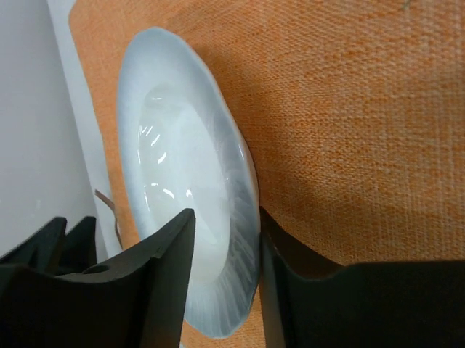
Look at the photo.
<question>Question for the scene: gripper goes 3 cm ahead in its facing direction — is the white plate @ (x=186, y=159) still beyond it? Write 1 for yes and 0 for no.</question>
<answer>1</answer>
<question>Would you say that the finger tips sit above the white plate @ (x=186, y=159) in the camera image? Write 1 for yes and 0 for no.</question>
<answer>0</answer>
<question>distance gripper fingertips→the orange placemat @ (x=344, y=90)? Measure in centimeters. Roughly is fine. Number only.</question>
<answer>8</answer>
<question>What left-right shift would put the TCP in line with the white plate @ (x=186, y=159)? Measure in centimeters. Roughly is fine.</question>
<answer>left 3</answer>
